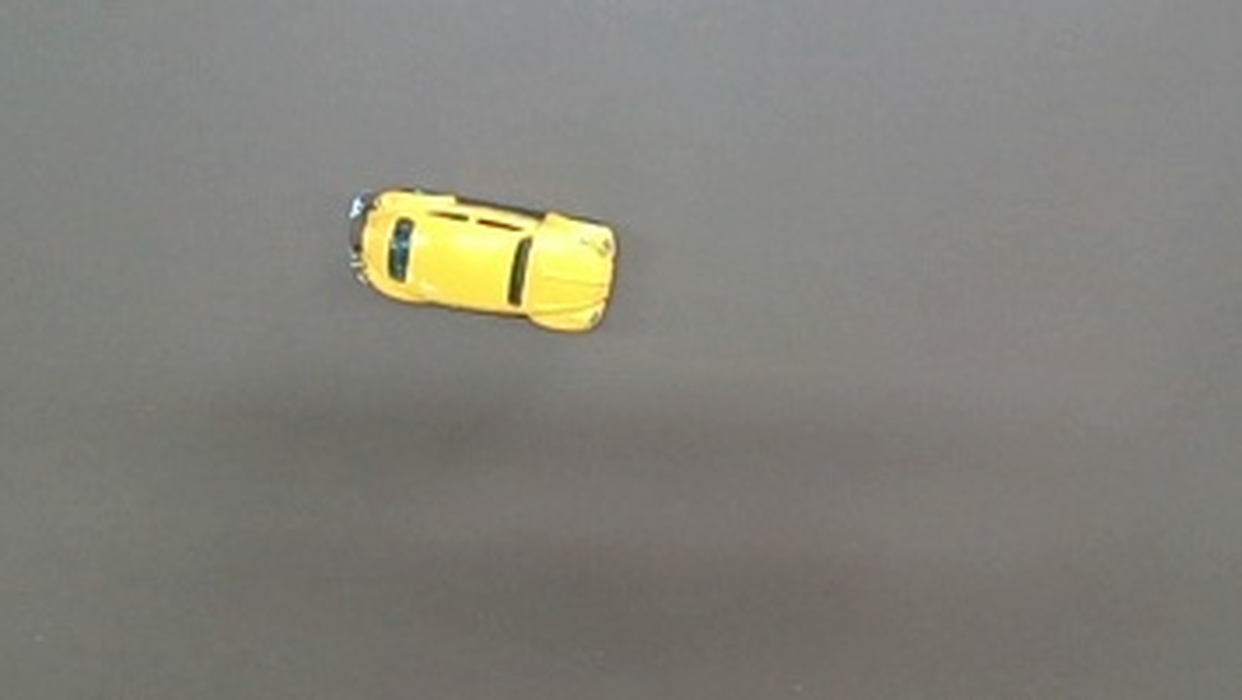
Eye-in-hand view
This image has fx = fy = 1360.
real length of the car (centimetres)?
Looks like 10.9 cm.

What would you say the width of the car is (centimetres)?
Close to 4.2 cm.

What's the range from the camera to the car (centimetres)?
Estimated at 55.4 cm.

